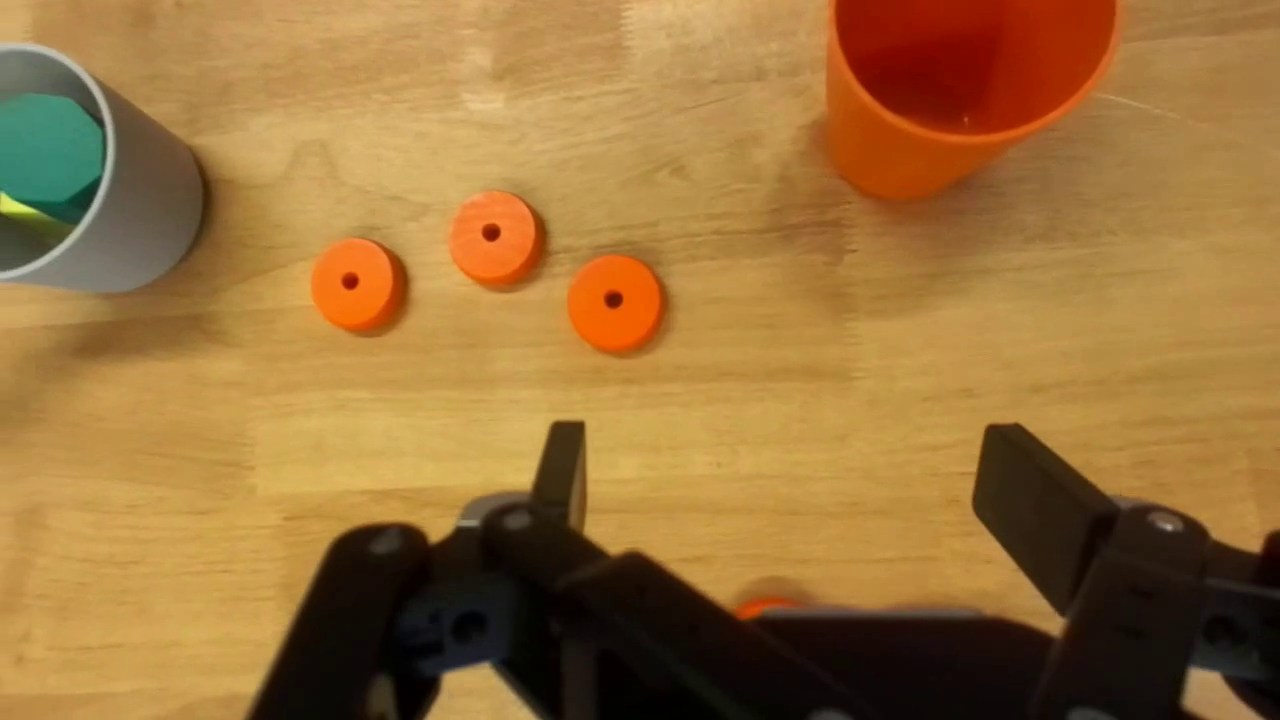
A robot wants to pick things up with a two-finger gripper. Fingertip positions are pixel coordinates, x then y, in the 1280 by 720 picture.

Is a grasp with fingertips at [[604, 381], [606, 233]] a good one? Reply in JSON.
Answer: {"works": true}

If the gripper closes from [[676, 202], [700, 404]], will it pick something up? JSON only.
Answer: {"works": false, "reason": "misses"}

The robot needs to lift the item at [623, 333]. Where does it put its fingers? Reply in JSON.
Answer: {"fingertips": [[562, 355], [676, 257]]}

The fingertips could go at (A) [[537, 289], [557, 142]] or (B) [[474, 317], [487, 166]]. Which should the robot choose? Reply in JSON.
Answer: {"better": "B", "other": "slips"}

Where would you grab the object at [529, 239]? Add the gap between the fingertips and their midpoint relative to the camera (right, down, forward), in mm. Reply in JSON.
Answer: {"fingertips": [[453, 297], [548, 184]], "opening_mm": 59, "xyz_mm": [-57, -49, 294]}

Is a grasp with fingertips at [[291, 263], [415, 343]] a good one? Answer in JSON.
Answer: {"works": true}

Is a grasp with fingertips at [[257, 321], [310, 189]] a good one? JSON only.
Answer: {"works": false, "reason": "misses"}

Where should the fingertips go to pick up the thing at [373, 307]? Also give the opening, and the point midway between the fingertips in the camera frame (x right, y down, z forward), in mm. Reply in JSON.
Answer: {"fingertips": [[334, 353], [391, 219]], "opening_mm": 59, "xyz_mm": [-114, -32, 299]}

